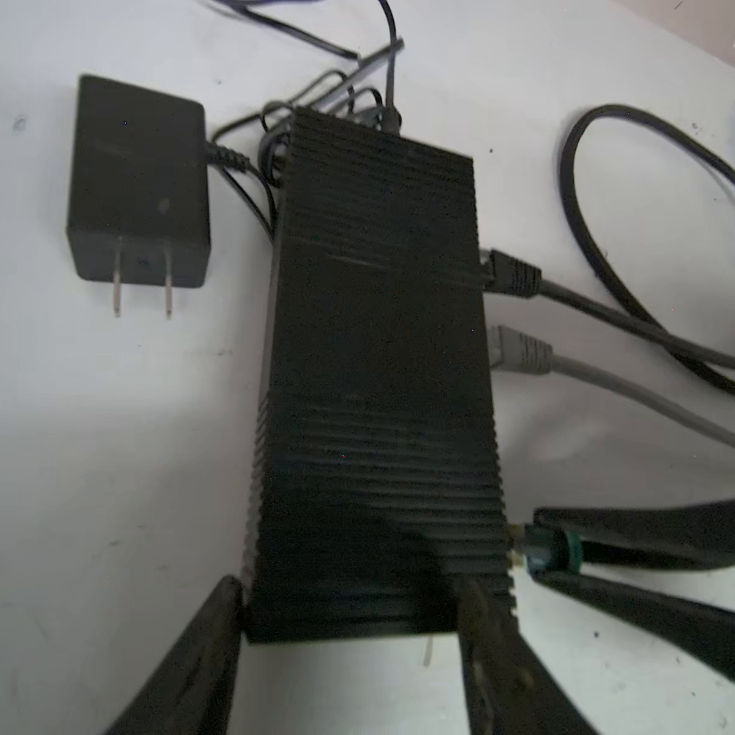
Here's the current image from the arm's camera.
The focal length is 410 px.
Question: If a robot wrongly reported which side of the switch at (373,381) the black power adapter at (138,184) is on, what did it report, left or right?
Answer: right

Question: Reading across the image the way English is read, which one comes later, the black power adapter at (138,184) or the plug at (548,550)?
Answer: the plug

Question: A bar sliding in from the right side of the image would reach which one last, the switch at (373,381) or the plug at (548,550)?
Answer: the switch

